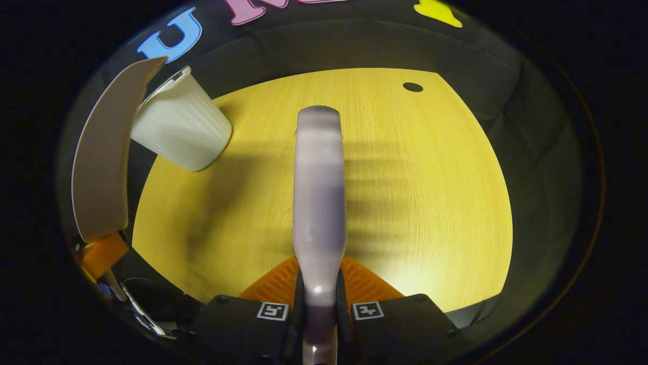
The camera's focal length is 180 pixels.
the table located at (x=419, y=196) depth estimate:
20.0 centimeters
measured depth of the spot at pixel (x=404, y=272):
16.5 centimeters
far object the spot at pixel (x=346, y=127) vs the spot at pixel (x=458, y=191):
The spot at pixel (x=346, y=127)
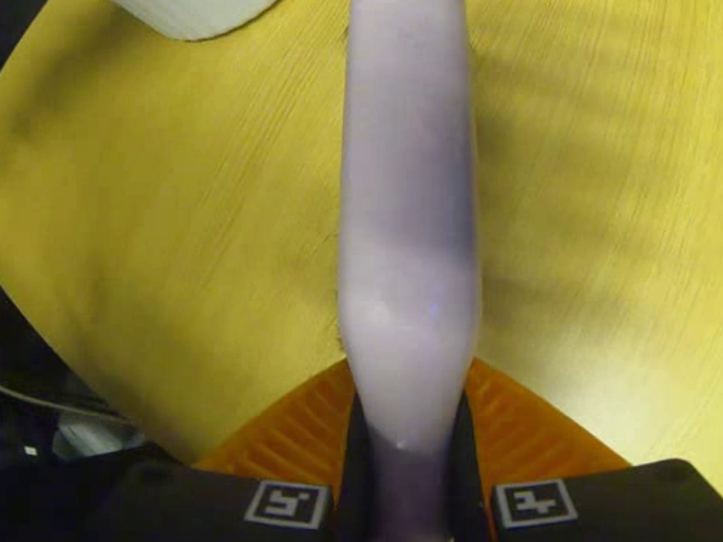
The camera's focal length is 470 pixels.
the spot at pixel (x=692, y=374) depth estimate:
18.0 centimeters
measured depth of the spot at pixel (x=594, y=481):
6.9 centimeters
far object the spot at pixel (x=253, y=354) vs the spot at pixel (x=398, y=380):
The spot at pixel (x=253, y=354)
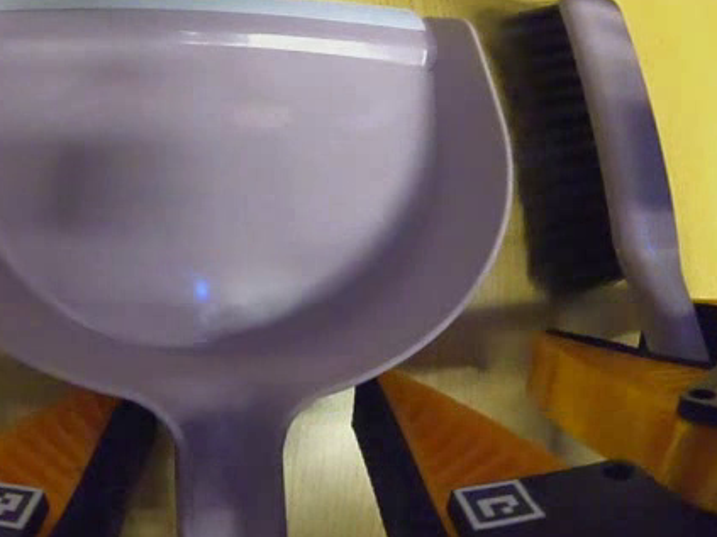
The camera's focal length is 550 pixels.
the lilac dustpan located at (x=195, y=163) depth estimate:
13.0 centimeters
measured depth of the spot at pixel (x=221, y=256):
13.2 centimeters
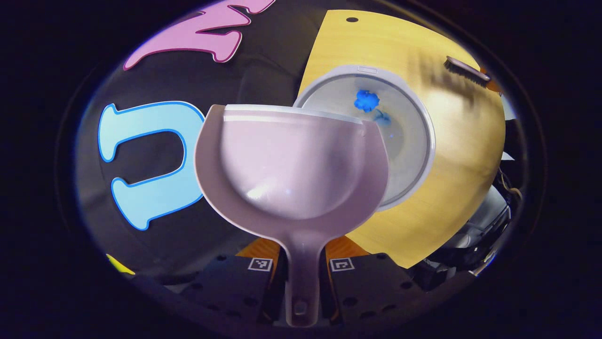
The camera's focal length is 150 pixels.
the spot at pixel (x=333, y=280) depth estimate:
5.3 centimeters
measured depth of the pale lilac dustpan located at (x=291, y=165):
14.4 centimeters
